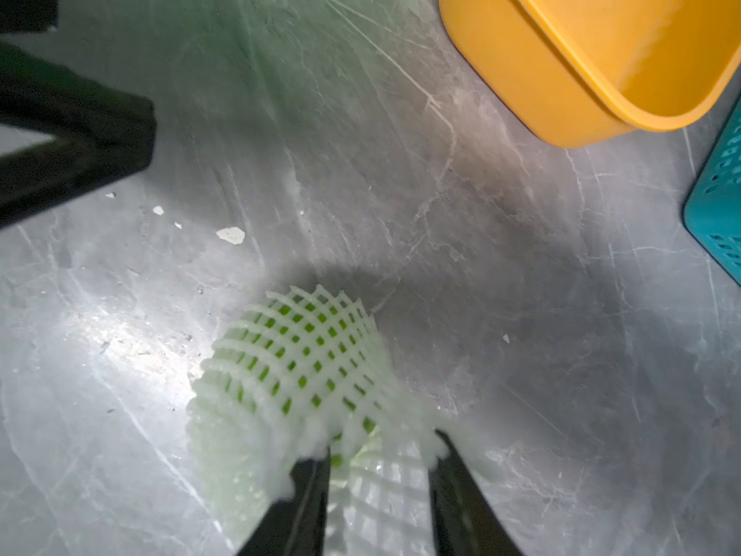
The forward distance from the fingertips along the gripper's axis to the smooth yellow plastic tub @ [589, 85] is 10.0 centimeters.
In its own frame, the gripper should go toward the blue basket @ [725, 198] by 23.3 centimeters to the right and 3.6 centimeters up.
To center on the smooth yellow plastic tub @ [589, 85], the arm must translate right.
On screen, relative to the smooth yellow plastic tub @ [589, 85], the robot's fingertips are lower.
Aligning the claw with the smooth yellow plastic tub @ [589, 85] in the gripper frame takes 9.8 centimeters to the right and 9.5 centimeters up.
